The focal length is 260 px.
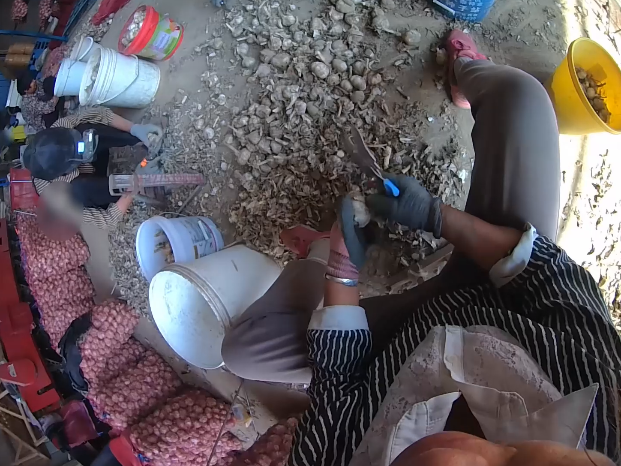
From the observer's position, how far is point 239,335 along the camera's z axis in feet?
1.66

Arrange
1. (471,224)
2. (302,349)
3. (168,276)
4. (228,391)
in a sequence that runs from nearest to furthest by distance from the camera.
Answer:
(471,224) → (302,349) → (168,276) → (228,391)

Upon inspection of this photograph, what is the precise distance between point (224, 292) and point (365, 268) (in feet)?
1.36

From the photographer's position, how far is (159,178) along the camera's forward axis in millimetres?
773

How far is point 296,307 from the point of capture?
531mm

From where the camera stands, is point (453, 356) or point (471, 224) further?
point (471, 224)

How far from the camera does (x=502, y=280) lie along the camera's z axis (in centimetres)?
29.9

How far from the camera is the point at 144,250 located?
2.687 feet

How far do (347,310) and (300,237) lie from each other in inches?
13.81

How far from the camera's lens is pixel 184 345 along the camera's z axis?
693 millimetres

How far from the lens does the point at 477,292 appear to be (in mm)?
344

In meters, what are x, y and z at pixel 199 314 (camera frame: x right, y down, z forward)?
(-0.386, 0.286, 0.829)

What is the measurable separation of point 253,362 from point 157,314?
41.0 cm

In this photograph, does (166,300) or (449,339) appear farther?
(166,300)

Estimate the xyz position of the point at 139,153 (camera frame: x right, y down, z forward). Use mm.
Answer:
(-863, -393, 1078)

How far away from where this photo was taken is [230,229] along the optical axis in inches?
37.96

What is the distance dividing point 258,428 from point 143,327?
0.99 m

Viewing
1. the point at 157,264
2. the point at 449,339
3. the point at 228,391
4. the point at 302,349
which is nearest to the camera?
the point at 449,339

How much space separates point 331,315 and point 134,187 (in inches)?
28.30

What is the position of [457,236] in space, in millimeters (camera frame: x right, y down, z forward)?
(218, 7, 348)

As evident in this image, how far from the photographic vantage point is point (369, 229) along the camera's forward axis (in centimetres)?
47.4

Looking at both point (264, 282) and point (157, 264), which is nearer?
point (264, 282)

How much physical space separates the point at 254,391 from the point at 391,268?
856 millimetres
